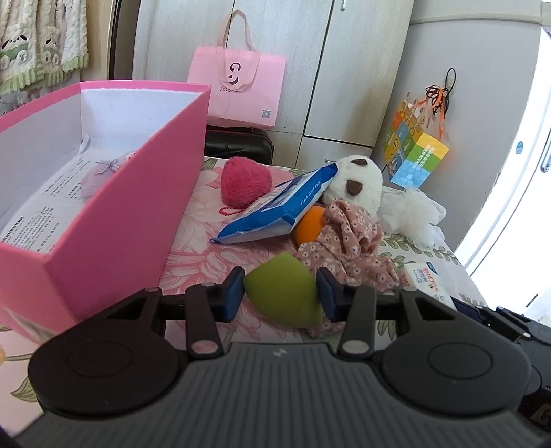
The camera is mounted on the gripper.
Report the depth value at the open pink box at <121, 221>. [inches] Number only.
3.9
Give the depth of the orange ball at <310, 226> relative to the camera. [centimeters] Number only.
22.0
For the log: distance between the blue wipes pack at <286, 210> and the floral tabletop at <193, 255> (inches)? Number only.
3.5
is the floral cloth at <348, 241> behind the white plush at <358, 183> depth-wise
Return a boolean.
False
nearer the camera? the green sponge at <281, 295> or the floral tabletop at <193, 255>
green sponge
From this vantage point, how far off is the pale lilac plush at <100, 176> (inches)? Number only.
8.3
